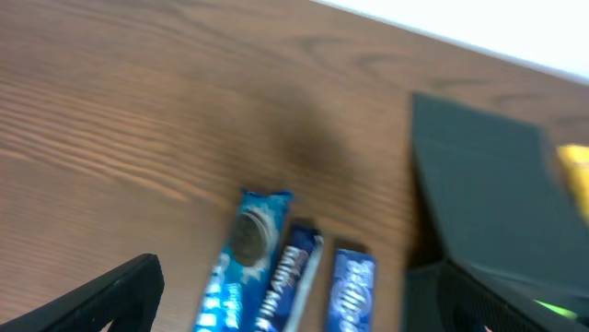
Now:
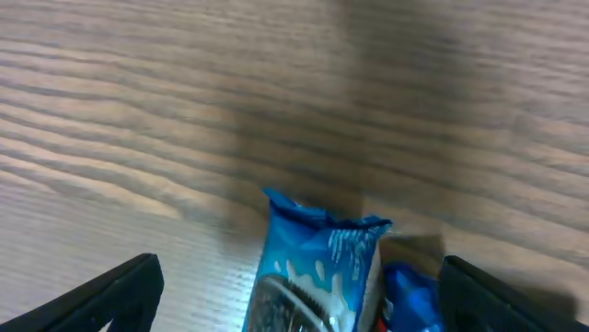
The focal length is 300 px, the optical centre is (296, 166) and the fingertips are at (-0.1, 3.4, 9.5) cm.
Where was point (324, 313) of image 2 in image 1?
[266, 223]
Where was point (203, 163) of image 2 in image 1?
[209, 178]
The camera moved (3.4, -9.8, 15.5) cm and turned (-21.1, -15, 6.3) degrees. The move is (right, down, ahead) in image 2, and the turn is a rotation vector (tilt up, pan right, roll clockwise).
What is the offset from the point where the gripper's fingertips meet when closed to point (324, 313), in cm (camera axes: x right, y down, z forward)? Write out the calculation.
In image 1: (266, 223)
Lens distortion: small
Corrected for the turn = (266, 223) rotated by (21.1, 15, -6.3) degrees = (346, 109)
Shift in y = 109 − 313 = -204 px
Pixels from centre = 109 − 166 = -57 px
Depth = (focal length × move down − pixels from centre × move ahead) / shift = (300 × (-9.8) − (-57) × 15.5) / (-204) = (-2940 − (-883.5)) / (-204) = -2056.5 / (-204) = 10.1 cm
Right of the camera = (x − centre x) × depth / focal length = (324 − 296) × 10.1 / 300 = 0.9 cm
Down from the camera = (y − centre y) × depth / focal length = (313 − 166) × 10.1 / 300 = 4.9 cm
Offset = (right, down, depth) − fingertips = (0.9, 4.9, 10.1) − (-0.1, 3.4, 9.5) = (1.0, 1.5, 0.6) cm
If I closed now, would that point be between the fingertips? maybe
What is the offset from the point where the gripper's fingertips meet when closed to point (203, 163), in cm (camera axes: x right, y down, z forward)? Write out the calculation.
In image 1: (209, 178)
Lens distortion: small
Corrected for the turn = (209, 178) rotated by (21.1, 15, -6.3) degrees = (284, 71)
Shift in y = 71 − 163 = -92 px
Pixels from centre = 71 − 166 = -95 px
Depth = (focal length × move down − pixels from centre × move ahead) / shift = (300 × (-9.8) − (-95) × 15.5) / (-92) = (-2940 − (-1472.5)) / (-92) = -1467.5 / (-92) = 16.0 cm
Right of the camera = (x − centre x) × depth / focal length = (203 − 296) × 16.0 / 300 = -5.0 cm
Down from the camera = (y − centre y) × depth / focal length = (163 − 166) × 16.0 / 300 = -0.2 cm
Offset = (right, down, depth) − fingertips = (-5.0, -0.2, 16.0) − (-0.1, 3.4, 9.5) = (-4.9, -3.6, 6.5) cm
If I closed now, would that point be between the fingertips? no
